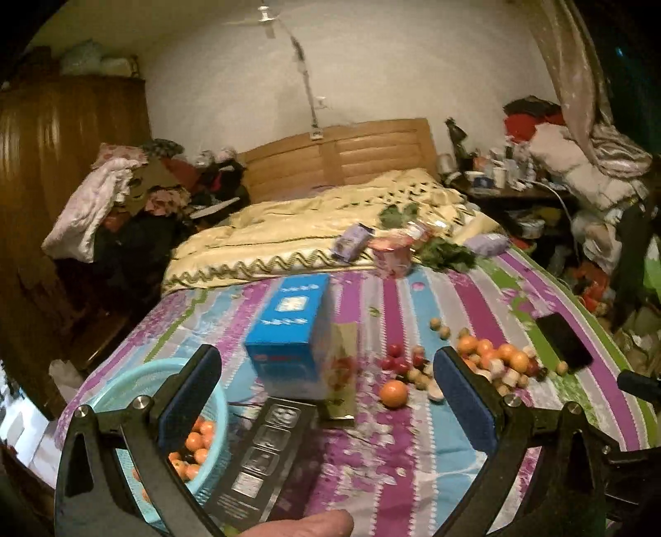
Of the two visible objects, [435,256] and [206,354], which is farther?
[435,256]

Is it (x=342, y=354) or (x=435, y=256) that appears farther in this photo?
(x=435, y=256)

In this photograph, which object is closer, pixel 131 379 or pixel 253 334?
pixel 253 334

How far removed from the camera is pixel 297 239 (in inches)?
40.11

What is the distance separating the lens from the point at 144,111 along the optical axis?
60.07 inches

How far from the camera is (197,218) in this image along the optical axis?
4.856 feet

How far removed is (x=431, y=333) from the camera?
1.627 ft

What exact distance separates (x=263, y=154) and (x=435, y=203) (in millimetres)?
1359

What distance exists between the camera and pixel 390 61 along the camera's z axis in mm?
1311

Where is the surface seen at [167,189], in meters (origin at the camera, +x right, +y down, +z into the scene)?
(-0.997, -0.530, 1.269)

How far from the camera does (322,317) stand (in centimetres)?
34.0

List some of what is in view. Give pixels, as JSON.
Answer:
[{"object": "light blue basket", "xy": [124, 392]}]

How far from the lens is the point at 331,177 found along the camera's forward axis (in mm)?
1720

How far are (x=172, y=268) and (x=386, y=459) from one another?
46.10 inches

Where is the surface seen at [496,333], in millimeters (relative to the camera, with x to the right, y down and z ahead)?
(337, 118, 425)

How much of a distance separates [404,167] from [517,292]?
137.3 centimetres

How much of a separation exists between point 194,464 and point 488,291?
2.352ft

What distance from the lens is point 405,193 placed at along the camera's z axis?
1.282 meters
